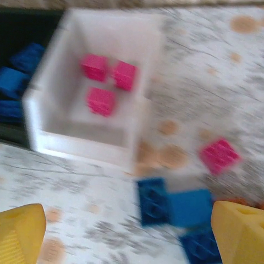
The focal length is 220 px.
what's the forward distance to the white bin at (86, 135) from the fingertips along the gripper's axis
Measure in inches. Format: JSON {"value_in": 7.4}
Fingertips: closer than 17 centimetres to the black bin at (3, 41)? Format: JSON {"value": false}
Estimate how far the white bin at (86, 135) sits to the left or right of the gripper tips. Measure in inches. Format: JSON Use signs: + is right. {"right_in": -2.1}
